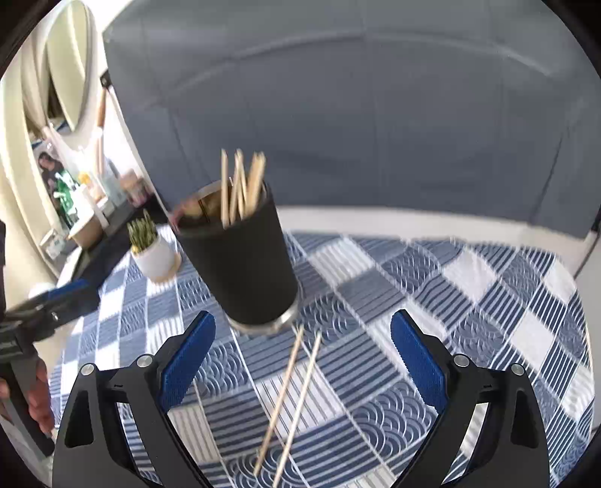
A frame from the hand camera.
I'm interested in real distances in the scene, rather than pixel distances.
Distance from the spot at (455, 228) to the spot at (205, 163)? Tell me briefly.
approx 51.1 cm
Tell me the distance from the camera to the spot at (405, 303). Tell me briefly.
Maybe 27.4 cm.
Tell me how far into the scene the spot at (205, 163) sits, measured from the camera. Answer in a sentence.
I'd estimate 44.4 cm.
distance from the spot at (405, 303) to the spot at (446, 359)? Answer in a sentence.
The distance is about 22.1 cm.
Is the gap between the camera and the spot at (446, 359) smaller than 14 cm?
Yes.
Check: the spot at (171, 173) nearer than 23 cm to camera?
No.
